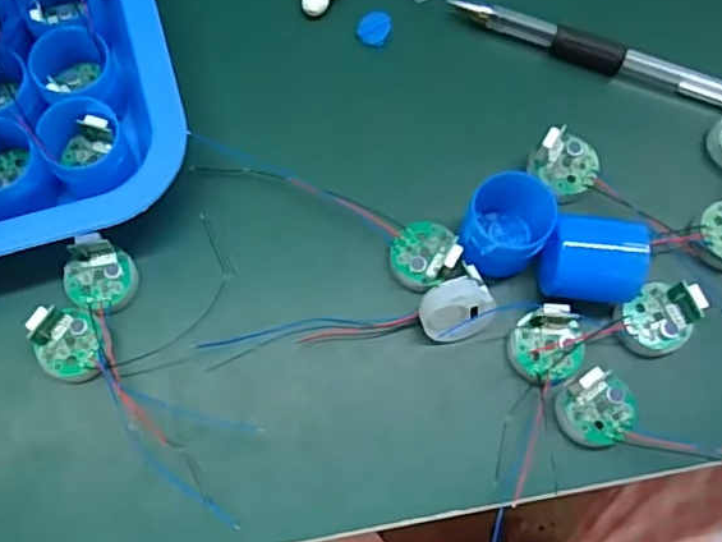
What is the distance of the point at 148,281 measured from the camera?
26.8cm

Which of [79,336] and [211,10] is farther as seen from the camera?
[211,10]

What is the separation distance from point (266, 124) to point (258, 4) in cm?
5.6

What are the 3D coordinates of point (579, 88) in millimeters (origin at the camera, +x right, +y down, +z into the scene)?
(88, -74, 308)

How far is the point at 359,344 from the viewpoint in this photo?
0.270 metres

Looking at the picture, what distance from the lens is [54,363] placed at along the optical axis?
25.0 centimetres

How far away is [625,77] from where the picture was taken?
0.310 meters

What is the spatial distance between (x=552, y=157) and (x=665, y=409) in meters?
0.102

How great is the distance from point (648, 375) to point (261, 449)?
14.2 centimetres

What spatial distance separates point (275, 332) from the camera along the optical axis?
269mm

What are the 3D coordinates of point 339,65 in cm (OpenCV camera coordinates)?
(-1.0, -8.4, 30.5)

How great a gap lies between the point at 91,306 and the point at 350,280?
96 millimetres

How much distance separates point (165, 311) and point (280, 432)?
0.063 meters

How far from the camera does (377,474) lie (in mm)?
251

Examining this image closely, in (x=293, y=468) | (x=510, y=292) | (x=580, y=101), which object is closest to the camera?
(x=293, y=468)

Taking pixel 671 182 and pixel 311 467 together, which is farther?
pixel 671 182

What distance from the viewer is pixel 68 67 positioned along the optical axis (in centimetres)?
27.9

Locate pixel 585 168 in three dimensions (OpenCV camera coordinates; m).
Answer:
(0.084, -0.039, 0.285)

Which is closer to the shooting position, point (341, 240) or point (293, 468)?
point (293, 468)

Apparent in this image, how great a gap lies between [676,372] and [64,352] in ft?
0.726

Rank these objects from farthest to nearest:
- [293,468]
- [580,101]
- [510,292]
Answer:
[580,101] > [510,292] > [293,468]

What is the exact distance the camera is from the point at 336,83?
30.4 centimetres

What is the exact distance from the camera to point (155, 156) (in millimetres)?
257
